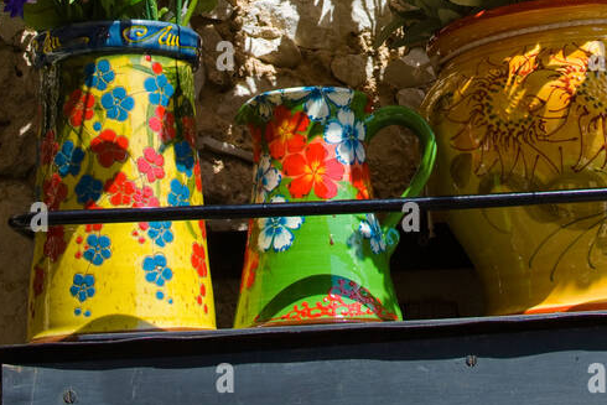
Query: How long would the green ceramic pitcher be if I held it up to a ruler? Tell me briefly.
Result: Approximately 0.21 m.
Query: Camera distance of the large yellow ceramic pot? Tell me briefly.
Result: It's 1.79 m away.
